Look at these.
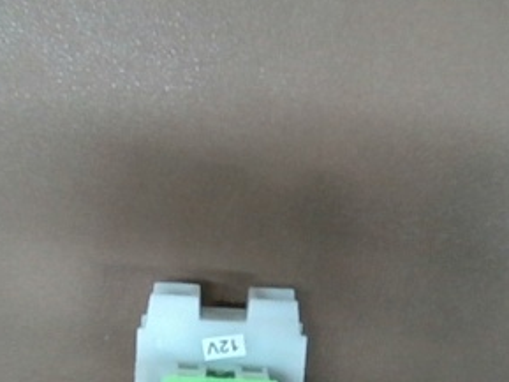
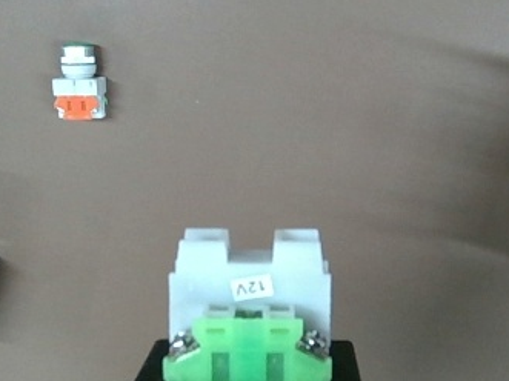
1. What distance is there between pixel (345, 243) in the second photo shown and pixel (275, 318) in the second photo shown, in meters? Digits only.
0.429
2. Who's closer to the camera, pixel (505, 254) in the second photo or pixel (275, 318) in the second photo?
pixel (275, 318) in the second photo
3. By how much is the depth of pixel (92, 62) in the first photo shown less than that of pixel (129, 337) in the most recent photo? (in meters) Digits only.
0.429
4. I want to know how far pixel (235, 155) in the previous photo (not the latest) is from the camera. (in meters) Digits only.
0.166
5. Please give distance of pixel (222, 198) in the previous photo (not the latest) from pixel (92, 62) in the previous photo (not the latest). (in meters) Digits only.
0.045
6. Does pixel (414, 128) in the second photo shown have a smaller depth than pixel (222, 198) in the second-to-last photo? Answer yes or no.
no
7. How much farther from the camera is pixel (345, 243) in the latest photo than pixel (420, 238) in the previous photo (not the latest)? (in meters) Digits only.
0.387
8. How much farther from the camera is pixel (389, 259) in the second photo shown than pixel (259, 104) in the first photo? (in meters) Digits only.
0.394
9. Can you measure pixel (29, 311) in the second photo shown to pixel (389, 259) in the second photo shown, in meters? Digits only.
0.348
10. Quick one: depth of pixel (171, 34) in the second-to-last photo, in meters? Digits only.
0.163
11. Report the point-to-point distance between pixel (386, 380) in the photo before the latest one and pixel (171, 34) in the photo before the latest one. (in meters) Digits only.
0.101
